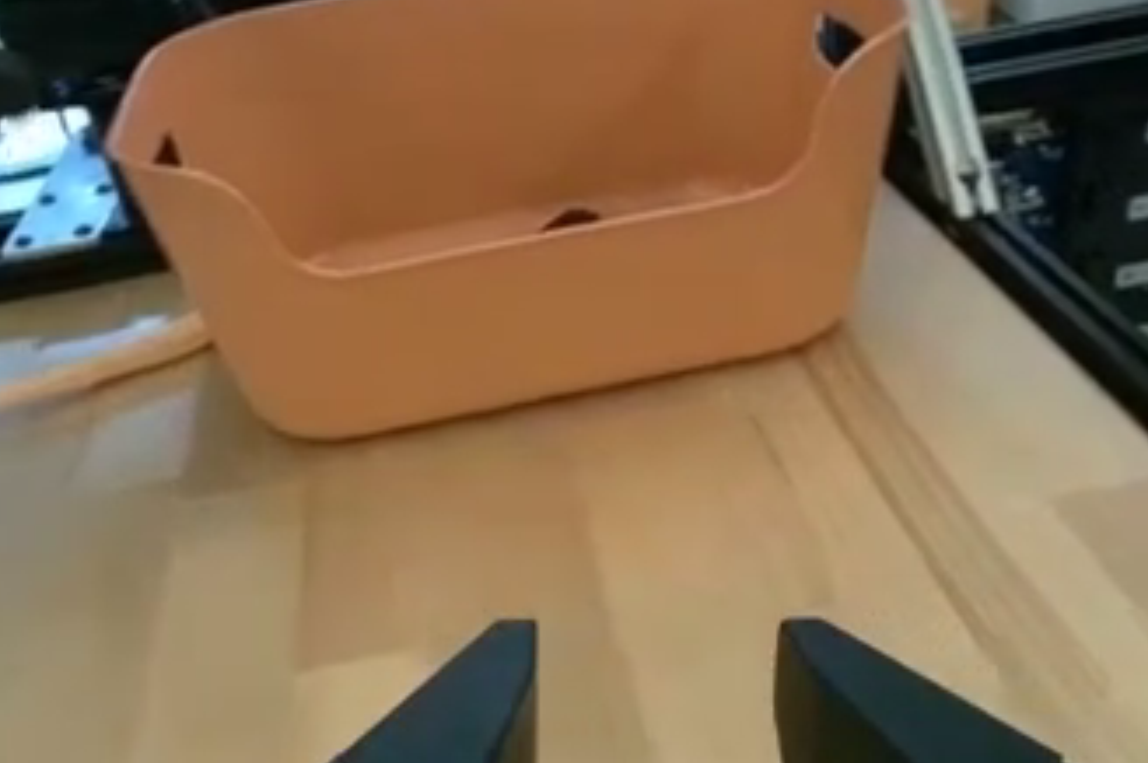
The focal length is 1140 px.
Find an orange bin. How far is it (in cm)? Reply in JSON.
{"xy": [512, 176], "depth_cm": 53.5}
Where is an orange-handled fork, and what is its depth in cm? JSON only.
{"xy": [12, 393], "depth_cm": 48.1}
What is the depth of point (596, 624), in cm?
33.4
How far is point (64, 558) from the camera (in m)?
0.392
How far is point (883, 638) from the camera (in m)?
0.314
